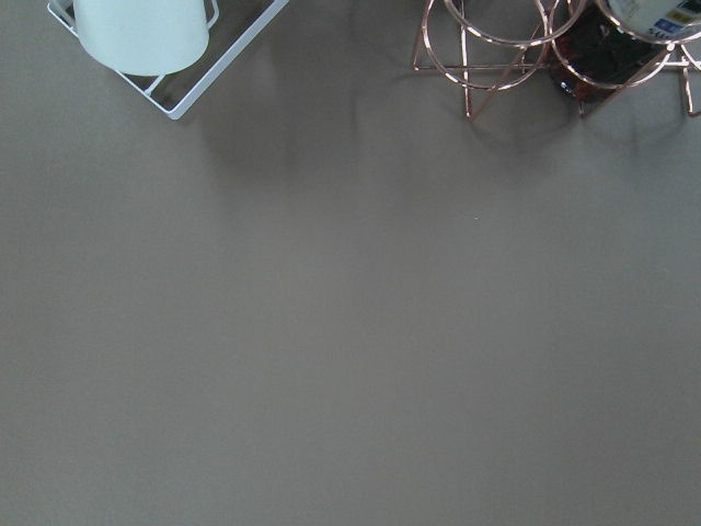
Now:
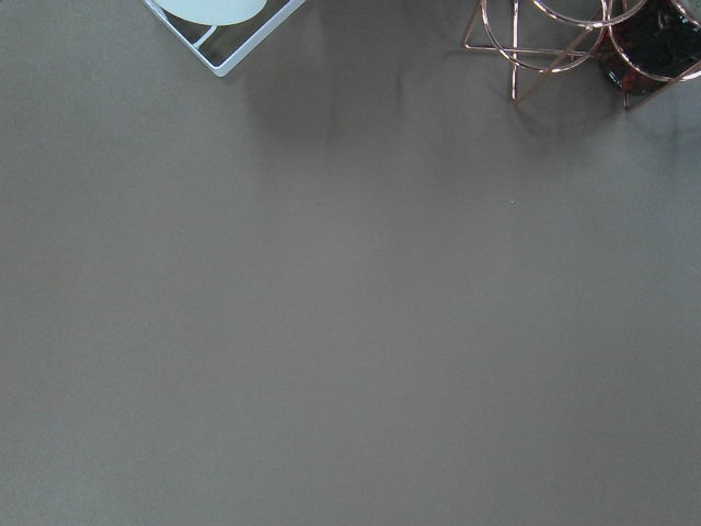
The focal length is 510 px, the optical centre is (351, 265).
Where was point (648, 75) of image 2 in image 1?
[597, 84]
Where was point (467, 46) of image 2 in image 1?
[416, 69]
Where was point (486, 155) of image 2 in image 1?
[446, 174]
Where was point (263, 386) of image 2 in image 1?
[241, 426]
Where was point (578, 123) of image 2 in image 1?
[536, 134]
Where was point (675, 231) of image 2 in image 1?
[642, 234]
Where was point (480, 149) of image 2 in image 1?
[439, 169]
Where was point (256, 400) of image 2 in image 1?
[235, 441]
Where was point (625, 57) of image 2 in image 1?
[571, 68]
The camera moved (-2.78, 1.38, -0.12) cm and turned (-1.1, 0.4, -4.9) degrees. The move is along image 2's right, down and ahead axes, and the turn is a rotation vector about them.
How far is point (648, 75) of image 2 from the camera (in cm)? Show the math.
Same point in image 1: (597, 84)
Lens distortion: small
Corrected for the turn = (597, 84) rotated by (1.1, -0.4, 4.9) degrees = (609, 95)
Shift in x = 609 − 648 = -39 px
Pixels from centre = 609 − 351 = 258 px
Depth = (focal length × move right − pixels from centre × move ahead) ÷ shift = (510 × (-2.78) − 258 × (-0.12)) ÷ (-39) = (-1417.8 − (-30.96)) ÷ (-39) = -1386.84 ÷ (-39) = 35.6 cm
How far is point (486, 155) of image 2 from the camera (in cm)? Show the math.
Same point in image 1: (446, 174)
Lens distortion: small
Corrected for the turn = (446, 174) rotated by (1.1, -0.4, 4.9) degrees = (451, 172)
Shift in x = 451 − 486 = -35 px
Pixels from centre = 451 − 351 = 100 px
Depth = (focal length × move right − pixels from centre × move ahead) ÷ shift = (510 × (-2.78) − 100 × (-0.12)) ÷ (-35) = (-1417.8 − (-12)) ÷ (-35) = -1405.8 ÷ (-35) = 40.2 cm
